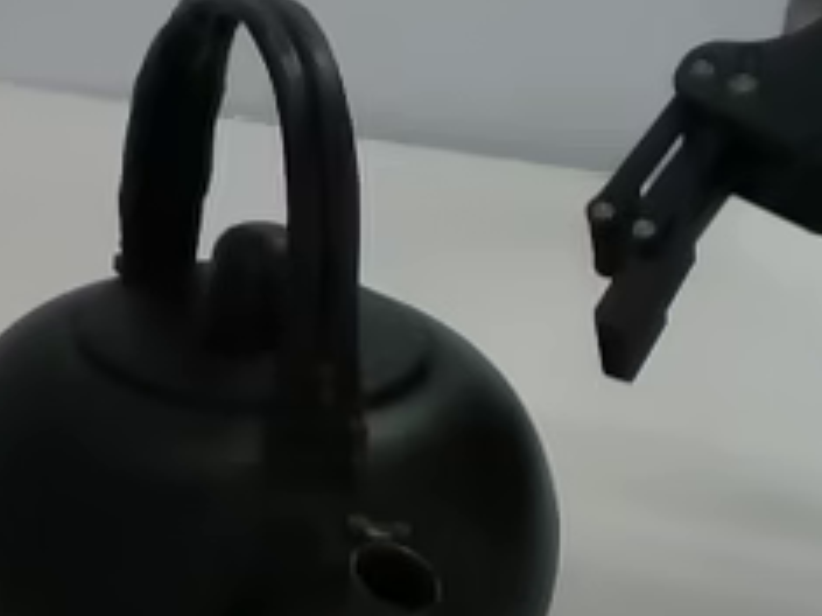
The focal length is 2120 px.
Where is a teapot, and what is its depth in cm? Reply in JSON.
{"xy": [243, 512], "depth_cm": 39.7}
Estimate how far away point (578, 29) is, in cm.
84.0
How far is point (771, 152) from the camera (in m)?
0.44
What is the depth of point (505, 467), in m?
0.42
